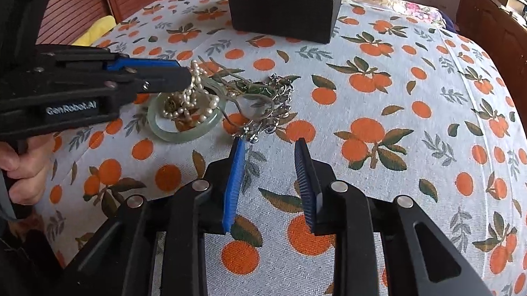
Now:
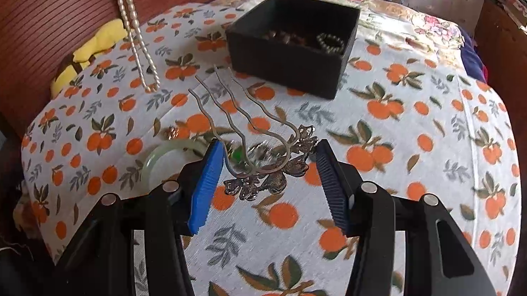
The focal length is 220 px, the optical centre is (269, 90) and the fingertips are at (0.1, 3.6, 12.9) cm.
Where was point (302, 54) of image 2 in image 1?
[299, 0]
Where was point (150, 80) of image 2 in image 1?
[153, 46]
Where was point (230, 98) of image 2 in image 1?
[234, 48]
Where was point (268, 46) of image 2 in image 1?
out of view
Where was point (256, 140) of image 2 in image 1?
[264, 75]
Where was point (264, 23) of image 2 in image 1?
out of view
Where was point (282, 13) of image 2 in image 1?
out of view
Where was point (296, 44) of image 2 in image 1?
out of view
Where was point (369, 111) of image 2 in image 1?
[362, 50]
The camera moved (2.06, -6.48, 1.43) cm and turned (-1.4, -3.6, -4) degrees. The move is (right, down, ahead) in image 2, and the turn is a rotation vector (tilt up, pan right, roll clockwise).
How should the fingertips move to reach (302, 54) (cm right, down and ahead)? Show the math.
Match in image 1: (299, 0)
Lens distortion: too large to triangulate
Depth by eye ≈ 20.1 cm
Right of the camera = (x − centre x) × depth ÷ focal length = (302 − 269) × 20.1 ÷ 220 = 3.0 cm
Down from the camera = (y − centre y) × depth ÷ focal length = (54 − 90) × 20.1 ÷ 220 = -3.3 cm
From the fingertips = (right, down, depth) − fingertips = (3.0, -3.3, 20.1) − (0.1, 3.6, 12.9) = (2.9, -6.9, 7.2) cm
Between the fingers? no
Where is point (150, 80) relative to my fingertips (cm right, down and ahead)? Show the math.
Match in image 1: (153, 46)
Lens distortion: too large to triangulate
Depth by eye ≈ 26.3 cm
Right of the camera ≈ -16.1 cm
Down from the camera ≈ -1.3 cm
From the fingertips = (right, down, depth) − fingertips = (-16.1, -1.3, 26.3) − (0.1, 3.6, 12.9) = (-16.2, -4.9, 13.4) cm
Between the fingers? no
